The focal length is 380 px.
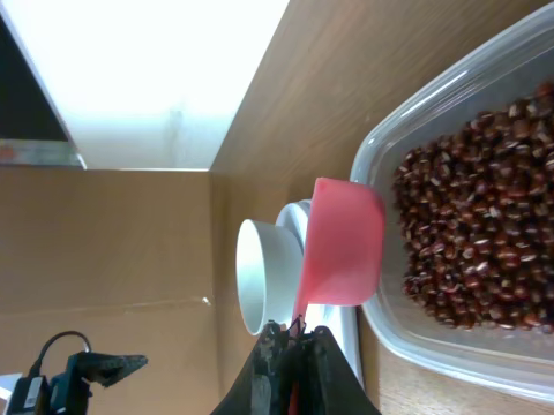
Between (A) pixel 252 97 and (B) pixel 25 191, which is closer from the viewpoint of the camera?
(A) pixel 252 97

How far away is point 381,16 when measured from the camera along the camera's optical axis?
317mm

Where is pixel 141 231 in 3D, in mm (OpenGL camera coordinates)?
(-413, -73, -1182)

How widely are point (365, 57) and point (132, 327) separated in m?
1.044

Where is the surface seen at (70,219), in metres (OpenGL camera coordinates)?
(-0.600, -0.035, -1.140)

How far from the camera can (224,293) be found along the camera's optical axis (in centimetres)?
101.7

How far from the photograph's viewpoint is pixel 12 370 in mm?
1025

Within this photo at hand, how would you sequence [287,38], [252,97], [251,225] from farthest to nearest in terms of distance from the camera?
[252,97] > [287,38] > [251,225]

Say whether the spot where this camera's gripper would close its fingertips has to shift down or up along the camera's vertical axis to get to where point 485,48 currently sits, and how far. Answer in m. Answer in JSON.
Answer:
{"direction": "up", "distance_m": 0.091}

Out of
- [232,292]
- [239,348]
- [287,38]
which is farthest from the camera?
[232,292]

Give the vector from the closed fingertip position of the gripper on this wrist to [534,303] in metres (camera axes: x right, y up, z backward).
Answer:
(0.096, -0.004, -0.047)

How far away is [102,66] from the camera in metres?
0.669

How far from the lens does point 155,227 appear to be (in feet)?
3.923

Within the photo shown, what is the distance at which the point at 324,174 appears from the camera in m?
0.424

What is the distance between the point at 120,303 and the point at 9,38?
712mm

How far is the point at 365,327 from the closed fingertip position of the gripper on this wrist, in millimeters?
267

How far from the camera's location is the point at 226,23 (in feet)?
1.870

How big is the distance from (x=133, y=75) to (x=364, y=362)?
0.626 metres

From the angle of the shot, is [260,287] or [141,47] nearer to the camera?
[260,287]

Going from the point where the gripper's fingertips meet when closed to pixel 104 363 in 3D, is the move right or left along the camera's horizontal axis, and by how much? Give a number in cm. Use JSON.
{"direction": "left", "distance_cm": 21.8}

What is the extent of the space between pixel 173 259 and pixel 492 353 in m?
1.128

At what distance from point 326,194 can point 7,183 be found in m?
1.273

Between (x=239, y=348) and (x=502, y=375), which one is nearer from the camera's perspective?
(x=502, y=375)

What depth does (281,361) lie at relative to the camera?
7.2 centimetres

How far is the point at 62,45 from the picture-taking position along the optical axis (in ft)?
2.001

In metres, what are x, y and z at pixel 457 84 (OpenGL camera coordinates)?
(0.071, 0.049, -0.142)

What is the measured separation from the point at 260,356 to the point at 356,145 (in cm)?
30.8
